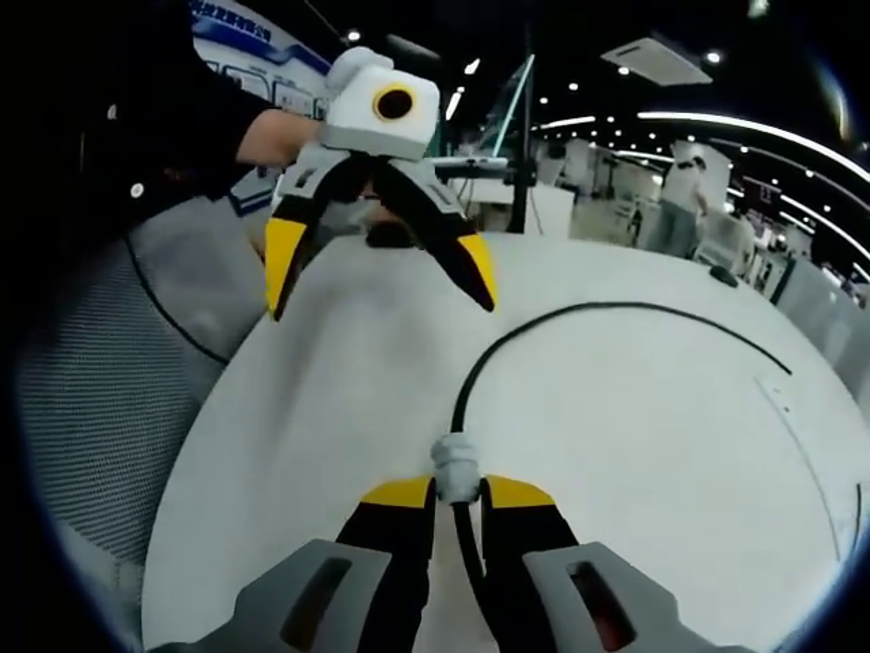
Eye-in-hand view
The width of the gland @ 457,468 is 18 millimetres.
